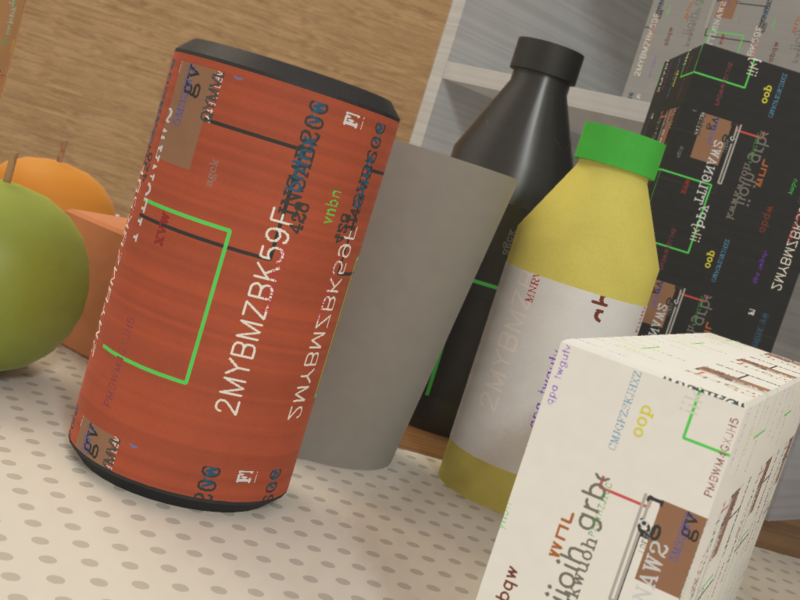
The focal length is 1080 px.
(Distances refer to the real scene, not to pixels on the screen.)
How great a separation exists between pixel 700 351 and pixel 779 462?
0.073 meters

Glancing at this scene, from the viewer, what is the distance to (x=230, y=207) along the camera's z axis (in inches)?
10.97

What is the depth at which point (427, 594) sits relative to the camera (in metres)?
0.286

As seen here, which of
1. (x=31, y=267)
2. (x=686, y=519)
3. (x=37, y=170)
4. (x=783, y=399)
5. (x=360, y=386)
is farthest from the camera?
(x=37, y=170)

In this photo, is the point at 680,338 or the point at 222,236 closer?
the point at 222,236

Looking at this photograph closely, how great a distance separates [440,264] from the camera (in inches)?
14.25

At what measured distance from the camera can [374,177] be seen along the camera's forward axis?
299mm

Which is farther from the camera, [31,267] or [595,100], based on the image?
[595,100]

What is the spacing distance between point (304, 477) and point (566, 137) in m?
0.199

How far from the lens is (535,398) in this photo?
1.229ft

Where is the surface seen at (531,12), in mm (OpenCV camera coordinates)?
(87, -189, 710)

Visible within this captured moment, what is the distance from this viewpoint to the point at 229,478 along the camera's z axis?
0.293 meters

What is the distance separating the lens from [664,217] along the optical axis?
44.7 cm

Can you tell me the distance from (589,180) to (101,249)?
18.3 cm

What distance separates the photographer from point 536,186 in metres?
0.454

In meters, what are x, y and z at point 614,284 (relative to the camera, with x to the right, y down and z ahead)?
(0.073, -0.005, 0.370)

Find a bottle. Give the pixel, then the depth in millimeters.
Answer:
(554,298), 372 millimeters

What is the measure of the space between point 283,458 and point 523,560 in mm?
105
